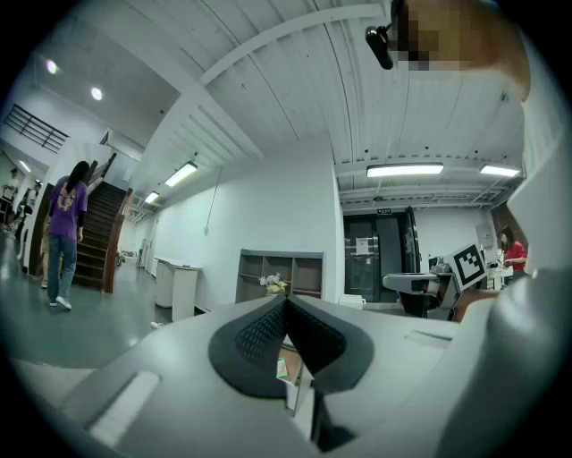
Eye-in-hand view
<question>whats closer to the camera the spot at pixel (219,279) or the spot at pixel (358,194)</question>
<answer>The spot at pixel (219,279).</answer>
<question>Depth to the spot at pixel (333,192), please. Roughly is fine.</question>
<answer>I'd say 1.3m.</answer>
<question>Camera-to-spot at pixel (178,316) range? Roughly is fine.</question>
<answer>It's about 1.2m away.</answer>
